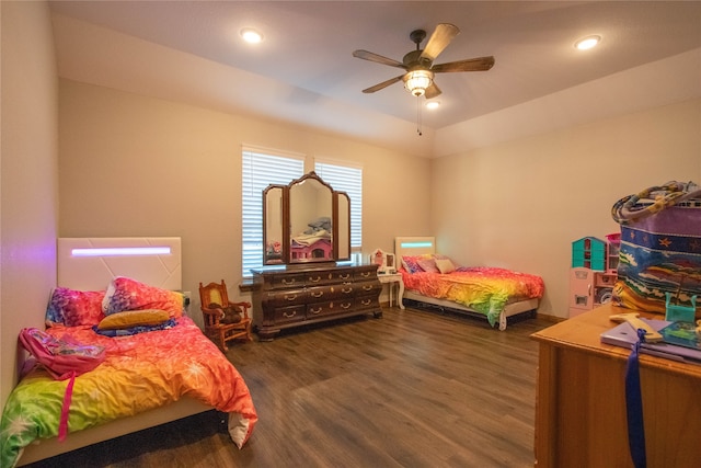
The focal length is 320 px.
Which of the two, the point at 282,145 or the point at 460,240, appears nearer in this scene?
the point at 282,145

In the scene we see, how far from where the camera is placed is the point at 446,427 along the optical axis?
6.87 ft

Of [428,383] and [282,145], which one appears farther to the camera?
[282,145]

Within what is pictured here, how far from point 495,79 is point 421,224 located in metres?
2.95

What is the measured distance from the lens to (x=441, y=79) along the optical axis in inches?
148

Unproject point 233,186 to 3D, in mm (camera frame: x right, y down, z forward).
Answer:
(-1484, -599, 4113)

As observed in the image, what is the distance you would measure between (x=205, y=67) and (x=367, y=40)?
175 centimetres

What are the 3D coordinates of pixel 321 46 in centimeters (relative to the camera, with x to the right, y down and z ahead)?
(-28, -179, 309)

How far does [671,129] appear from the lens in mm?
3721

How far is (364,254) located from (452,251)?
1.81 meters

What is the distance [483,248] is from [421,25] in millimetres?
3816

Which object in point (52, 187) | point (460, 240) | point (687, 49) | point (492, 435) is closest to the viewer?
point (492, 435)

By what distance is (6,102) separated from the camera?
1.48 meters

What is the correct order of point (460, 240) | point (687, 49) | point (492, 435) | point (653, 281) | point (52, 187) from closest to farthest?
point (653, 281) → point (492, 435) → point (52, 187) → point (687, 49) → point (460, 240)

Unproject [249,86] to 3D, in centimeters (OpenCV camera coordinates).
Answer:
(-119, -173, 378)

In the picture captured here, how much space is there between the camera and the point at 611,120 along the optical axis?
13.6 feet

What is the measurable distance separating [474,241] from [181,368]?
4.95 meters

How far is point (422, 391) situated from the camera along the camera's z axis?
8.41 ft

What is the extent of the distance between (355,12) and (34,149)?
2.45m

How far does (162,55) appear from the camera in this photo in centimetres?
319

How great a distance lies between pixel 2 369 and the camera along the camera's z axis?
1.47 metres

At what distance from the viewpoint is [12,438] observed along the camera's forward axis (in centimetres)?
147

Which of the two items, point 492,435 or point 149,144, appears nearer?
point 492,435
